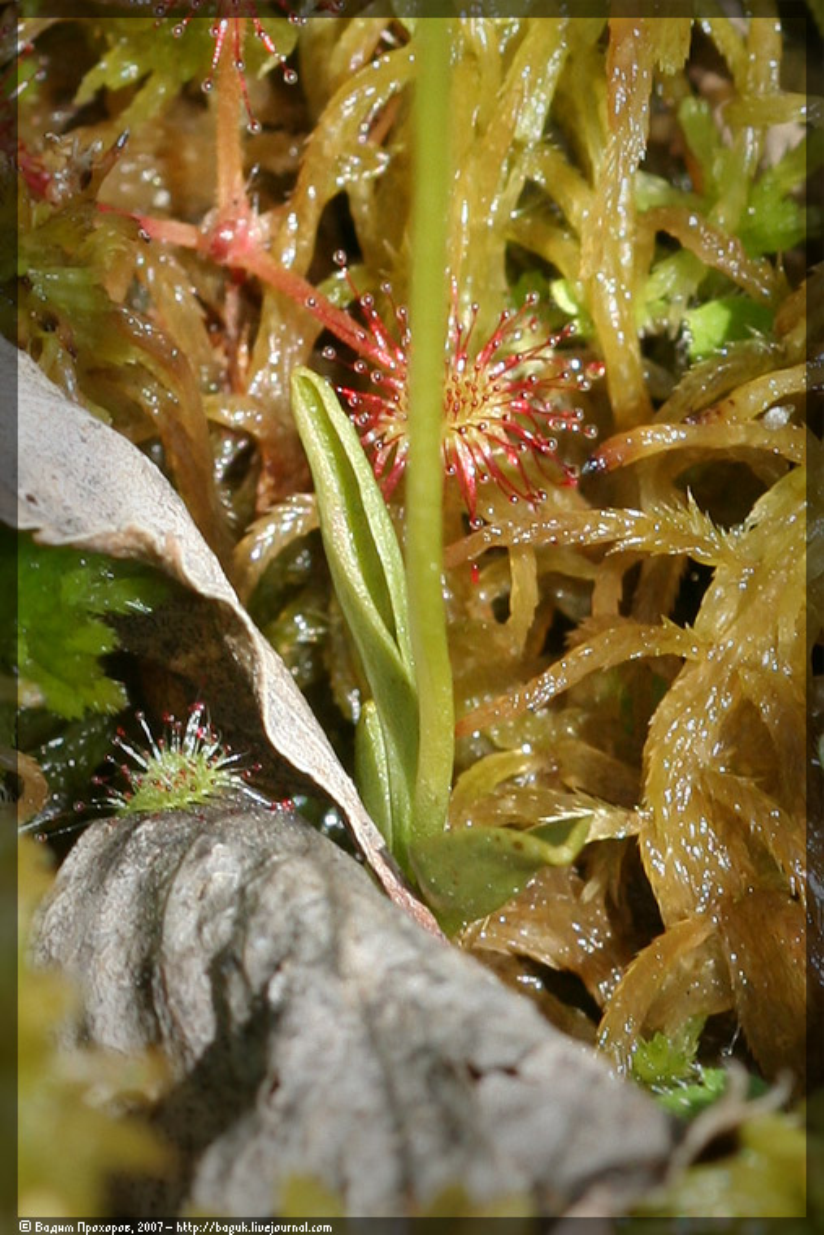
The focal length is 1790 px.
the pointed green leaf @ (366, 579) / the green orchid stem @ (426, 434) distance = 1.4 centimeters
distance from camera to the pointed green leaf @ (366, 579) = 8.8 centimeters
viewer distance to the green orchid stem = 7.5 centimeters
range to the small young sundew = 8.5 centimeters
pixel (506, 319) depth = 10.3 centimeters
